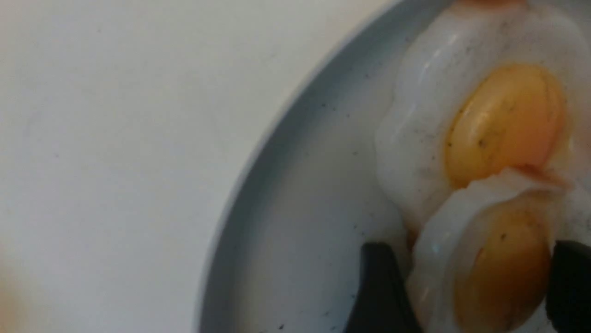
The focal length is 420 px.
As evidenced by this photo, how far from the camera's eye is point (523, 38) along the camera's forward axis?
11.1cm

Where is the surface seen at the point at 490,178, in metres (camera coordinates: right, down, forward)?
(0.049, 0.001, 0.111)

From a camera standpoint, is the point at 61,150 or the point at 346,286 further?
the point at 346,286

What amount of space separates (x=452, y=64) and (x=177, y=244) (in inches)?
3.22

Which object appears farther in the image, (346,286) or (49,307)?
(346,286)

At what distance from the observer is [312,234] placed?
114 mm

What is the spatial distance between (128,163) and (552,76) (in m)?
0.115

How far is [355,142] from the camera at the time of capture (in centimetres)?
11.1

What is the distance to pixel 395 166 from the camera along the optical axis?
0.110 metres

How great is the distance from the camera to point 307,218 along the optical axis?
0.113m

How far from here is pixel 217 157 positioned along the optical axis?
0.103 m

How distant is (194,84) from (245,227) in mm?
38

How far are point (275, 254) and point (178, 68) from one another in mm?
53

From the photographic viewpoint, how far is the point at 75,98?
3.56 inches

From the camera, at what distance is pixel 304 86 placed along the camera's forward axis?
0.103m

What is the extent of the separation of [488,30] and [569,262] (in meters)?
0.059

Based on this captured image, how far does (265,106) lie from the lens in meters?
0.104

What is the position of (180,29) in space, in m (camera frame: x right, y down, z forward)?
(-0.028, -0.032, 0.094)

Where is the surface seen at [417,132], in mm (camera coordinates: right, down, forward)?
(29, -11, 108)
